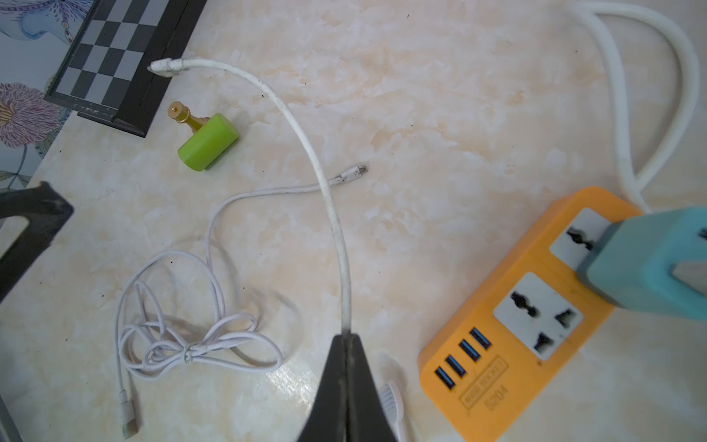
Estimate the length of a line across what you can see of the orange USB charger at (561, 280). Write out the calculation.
Real span ≈ 15.6 cm
Endpoints: (443, 413), (629, 204)
Apparent span = √((629 - 443)² + (413 - 204)²) = 280 px
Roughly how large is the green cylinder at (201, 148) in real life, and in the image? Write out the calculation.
Real span ≈ 6.0 cm
Endpoints: (185, 164), (230, 122)
Apparent span = √((230 - 185)² + (164 - 122)²) = 62 px
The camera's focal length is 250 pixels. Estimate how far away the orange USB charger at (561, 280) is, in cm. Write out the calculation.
Depth = focal length × real span / apparent span = 250 × 15.6 / 280 = 13.9 cm
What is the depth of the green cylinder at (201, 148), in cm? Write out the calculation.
Depth = focal length × real span / apparent span = 250 × 6.0 / 62 = 24.2 cm
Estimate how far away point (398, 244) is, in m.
0.203
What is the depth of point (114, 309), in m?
0.272
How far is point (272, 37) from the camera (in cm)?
29.3
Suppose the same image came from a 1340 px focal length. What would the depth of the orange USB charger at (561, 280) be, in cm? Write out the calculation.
Depth = focal length × real span / apparent span = 1340 × 15.6 / 280 = 74.7 cm
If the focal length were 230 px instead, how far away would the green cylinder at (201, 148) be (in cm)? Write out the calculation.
Depth = focal length × real span / apparent span = 230 × 6.0 / 62 = 22.3 cm
